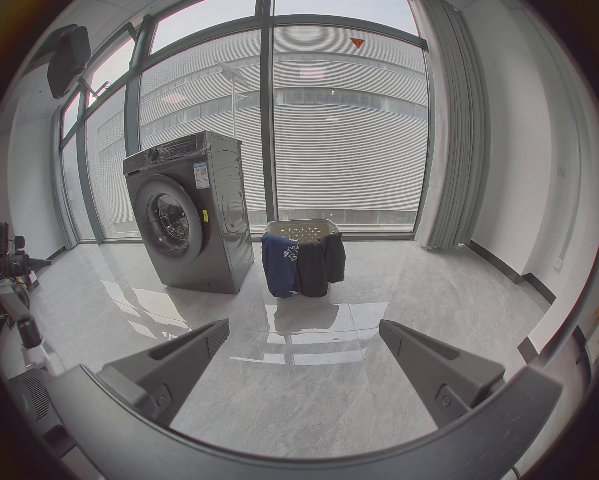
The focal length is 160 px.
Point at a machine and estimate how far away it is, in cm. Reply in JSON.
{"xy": [186, 182], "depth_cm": 59.3}
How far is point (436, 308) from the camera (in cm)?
69.7
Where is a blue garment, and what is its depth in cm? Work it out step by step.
Location: (279, 250)
Endpoints: (274, 296), (280, 236)
Size in the image = √((280 − 274)² + (296 − 236)²) = 60 px
Physical size ≈ 28.6 cm
Distance from the camera = focal length × physical size / size in the image = 160 × 28.6 / 60 = 76.3 cm
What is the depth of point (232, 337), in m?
0.62
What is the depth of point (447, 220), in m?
1.14
